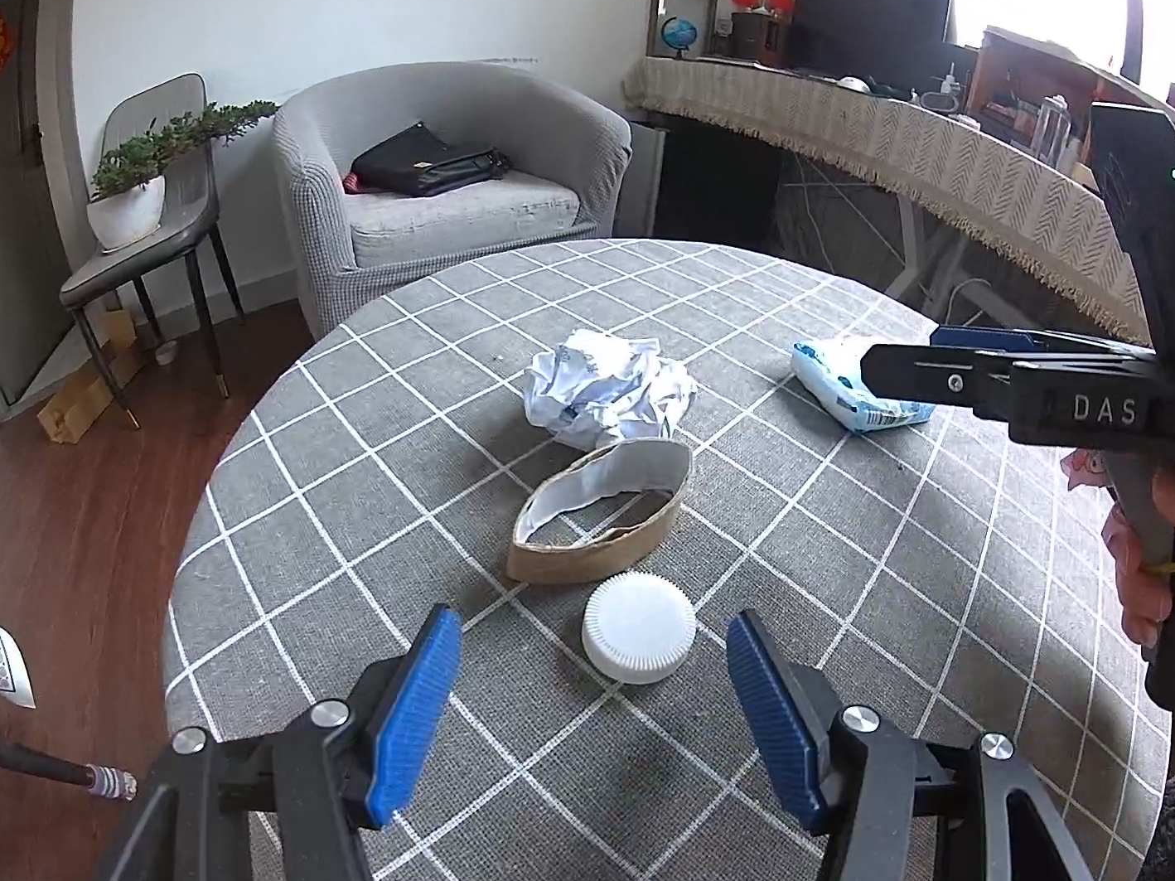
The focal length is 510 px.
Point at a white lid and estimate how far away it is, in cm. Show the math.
Location: (638, 627)
Edge pixels: (585, 605), (688, 653)
Apparent span = √((688 - 585)² + (653 - 605)²) = 114 px
Actual span ≈ 3.1 cm
Distance = focal length × actual span / apparent span = 510 × 3.1 / 114 = 13.9 cm
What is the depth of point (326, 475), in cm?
17.1
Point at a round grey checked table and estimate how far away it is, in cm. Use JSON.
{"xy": [707, 820], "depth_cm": 10.4}
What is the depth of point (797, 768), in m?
0.071
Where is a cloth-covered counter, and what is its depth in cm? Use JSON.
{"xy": [885, 142], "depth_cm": 66.3}
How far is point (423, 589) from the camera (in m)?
0.144
